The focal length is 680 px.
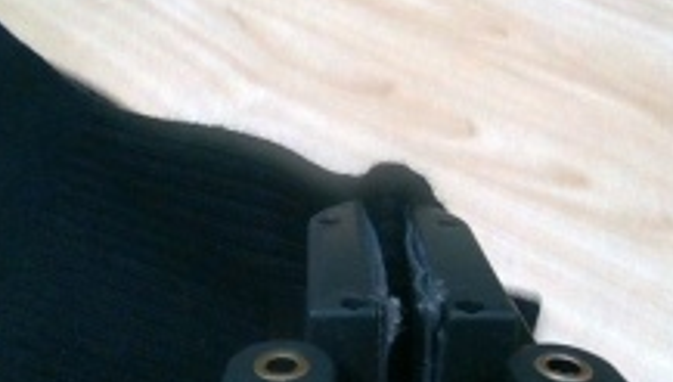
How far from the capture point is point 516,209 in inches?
10.38

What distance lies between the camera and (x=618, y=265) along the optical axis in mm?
248

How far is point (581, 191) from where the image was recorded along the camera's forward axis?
10.60 inches

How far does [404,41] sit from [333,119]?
0.197ft

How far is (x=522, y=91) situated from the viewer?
0.995 feet

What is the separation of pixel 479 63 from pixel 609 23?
7.1cm

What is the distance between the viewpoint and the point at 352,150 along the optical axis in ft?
0.926

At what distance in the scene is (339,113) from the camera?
0.971 ft

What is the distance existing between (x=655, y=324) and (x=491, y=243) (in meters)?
0.062

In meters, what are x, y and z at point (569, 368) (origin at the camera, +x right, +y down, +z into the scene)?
(0.025, 0.019, 0.072)

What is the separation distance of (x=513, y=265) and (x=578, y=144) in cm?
6.9

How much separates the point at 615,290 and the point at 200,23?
0.224m

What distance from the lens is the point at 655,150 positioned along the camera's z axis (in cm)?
28.2

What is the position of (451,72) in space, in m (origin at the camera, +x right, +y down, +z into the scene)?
(0.052, -0.053, 0.311)

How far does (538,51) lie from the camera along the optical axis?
1.047 ft

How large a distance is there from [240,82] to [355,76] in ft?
0.171

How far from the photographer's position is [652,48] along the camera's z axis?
12.62 inches

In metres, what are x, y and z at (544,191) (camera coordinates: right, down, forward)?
(0.082, 0.000, 0.269)
